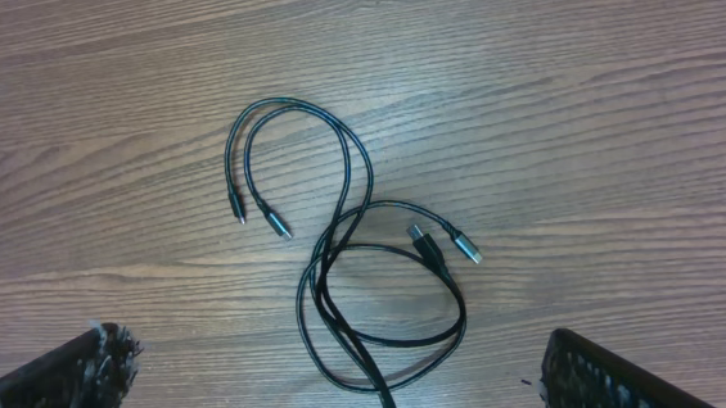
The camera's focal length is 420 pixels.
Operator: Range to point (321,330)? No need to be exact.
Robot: I'd say 37 cm.
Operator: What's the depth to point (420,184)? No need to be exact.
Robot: 36 cm from the camera.
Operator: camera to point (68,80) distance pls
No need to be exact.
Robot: It's about 37 cm away.
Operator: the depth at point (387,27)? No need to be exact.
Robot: Point (387,27) sits about 35 cm away.
